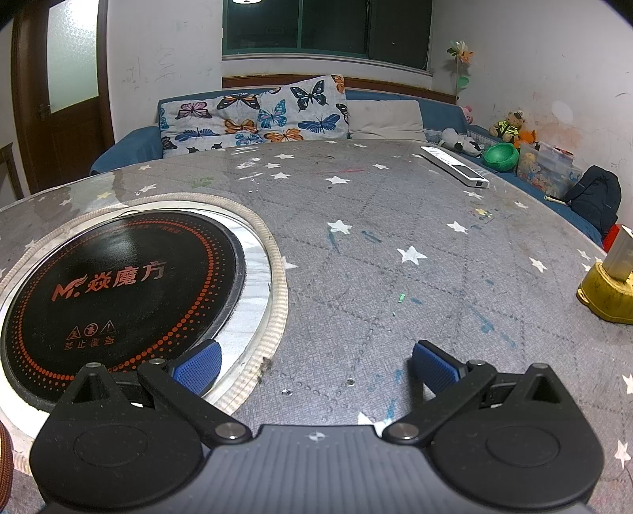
Prompt: Between the spot at pixel column 124, row 212 and the spot at pixel column 520, row 278, how far is it, in cm? A rough figure will do. Just the number.
Response: 41

Prompt: how far is it the spot at pixel column 260, row 189 to the spot at pixel column 349, row 48
I need it in cm. A rough figure will do. Just the number.
Response: 278

Prompt: For this image, determine the depth of the spot at pixel column 336, row 205. I need it in cm. A rough figure will do. Just the number.
Response: 29

Prompt: The spot at pixel column 264, row 412 is how far from the spot at pixel column 201, row 61, in cm? A rough figure will do. Just the number.
Response: 203

Prompt: Is the gap between the camera and the spot at pixel column 520, row 278 smaller than 30 cm?
Response: Yes.

Prompt: Is the camera closer to the spot at pixel column 201, row 61 than to the spot at pixel column 264, row 412?
Response: No.

Prompt: What is the depth value of the spot at pixel column 349, row 48, in cm? A rough figure will do. Just the number.
Response: 218

